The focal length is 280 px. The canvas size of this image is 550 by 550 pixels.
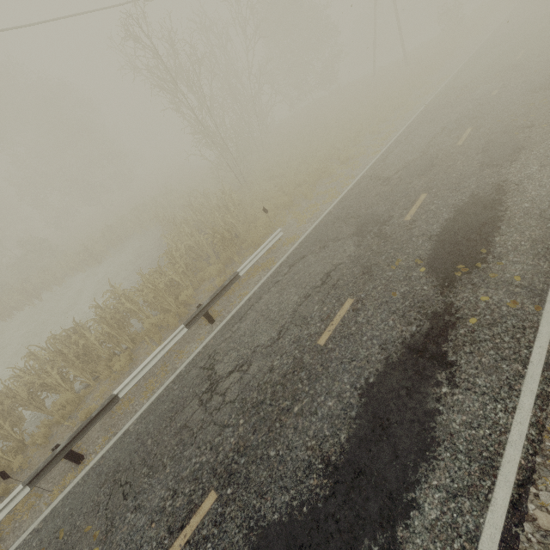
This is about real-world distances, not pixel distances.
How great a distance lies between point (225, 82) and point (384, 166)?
1681 cm

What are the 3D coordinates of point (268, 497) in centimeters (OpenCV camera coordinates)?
(-11, 379, 470)

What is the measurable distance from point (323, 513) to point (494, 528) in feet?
7.28

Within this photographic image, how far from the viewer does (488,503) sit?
145 inches

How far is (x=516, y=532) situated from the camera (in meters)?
3.46

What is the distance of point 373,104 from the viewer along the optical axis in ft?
70.6

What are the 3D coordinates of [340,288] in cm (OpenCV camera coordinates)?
(184, 37, 771)

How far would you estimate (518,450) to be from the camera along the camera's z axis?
3.93 m

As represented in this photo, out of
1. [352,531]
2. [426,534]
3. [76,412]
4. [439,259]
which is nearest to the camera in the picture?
[426,534]

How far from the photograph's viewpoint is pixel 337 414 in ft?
17.2

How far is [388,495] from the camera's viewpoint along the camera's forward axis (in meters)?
4.11

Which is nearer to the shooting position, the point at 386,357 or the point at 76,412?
the point at 386,357

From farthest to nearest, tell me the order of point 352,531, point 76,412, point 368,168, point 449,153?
point 368,168, point 449,153, point 76,412, point 352,531

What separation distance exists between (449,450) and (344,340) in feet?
8.79

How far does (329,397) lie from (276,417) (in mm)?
1184

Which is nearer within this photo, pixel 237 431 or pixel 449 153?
pixel 237 431

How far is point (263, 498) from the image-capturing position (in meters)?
4.72

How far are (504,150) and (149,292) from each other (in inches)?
551

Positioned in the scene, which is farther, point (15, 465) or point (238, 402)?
point (15, 465)

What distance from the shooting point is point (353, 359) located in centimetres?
593
